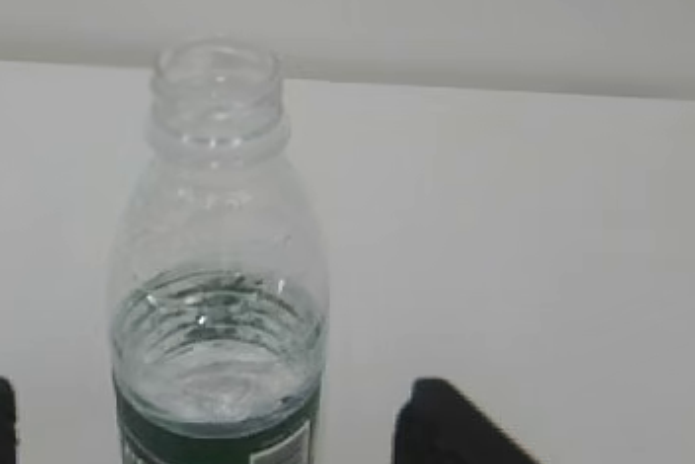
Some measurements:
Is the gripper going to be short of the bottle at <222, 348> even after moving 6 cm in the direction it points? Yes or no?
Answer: yes
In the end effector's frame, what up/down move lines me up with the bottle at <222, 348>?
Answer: down 5.2 cm
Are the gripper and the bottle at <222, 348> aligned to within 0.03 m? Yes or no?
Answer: no
